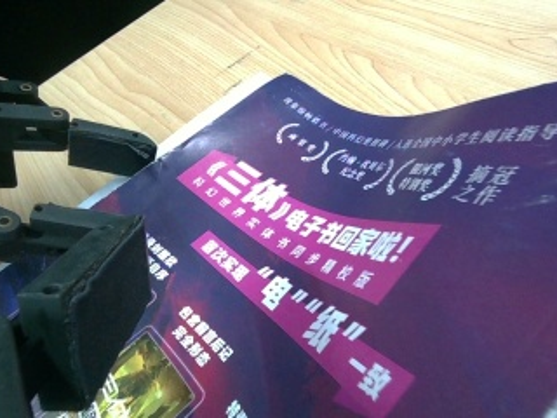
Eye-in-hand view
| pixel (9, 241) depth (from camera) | 0.126 meters. |
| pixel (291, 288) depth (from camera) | 0.137 meters. |
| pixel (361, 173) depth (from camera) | 0.158 meters. |
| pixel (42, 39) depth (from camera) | 1.049 meters. |
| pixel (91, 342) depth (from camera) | 0.065 meters. |
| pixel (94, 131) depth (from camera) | 0.176 meters. |
